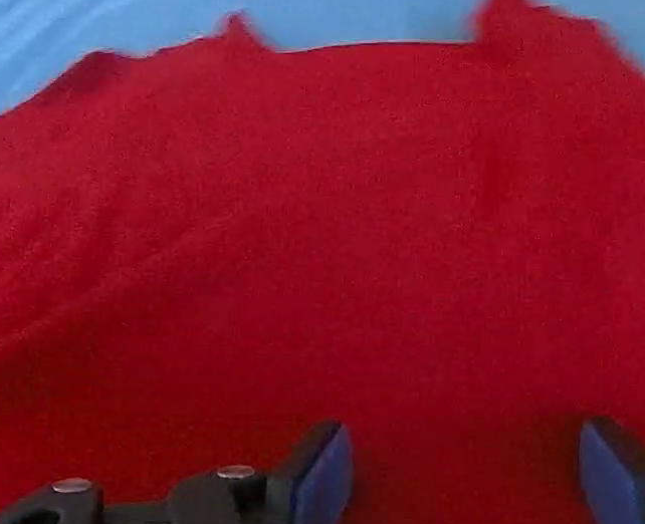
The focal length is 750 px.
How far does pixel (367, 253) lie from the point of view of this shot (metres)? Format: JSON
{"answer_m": 0.174}
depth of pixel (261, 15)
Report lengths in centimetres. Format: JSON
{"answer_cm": 32.5}
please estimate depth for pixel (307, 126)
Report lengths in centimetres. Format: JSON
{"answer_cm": 21.4}
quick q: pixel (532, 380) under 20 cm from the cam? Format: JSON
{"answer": true}
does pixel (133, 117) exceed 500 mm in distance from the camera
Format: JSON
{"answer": false}
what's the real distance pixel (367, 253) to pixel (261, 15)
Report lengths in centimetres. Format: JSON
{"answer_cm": 19.0}
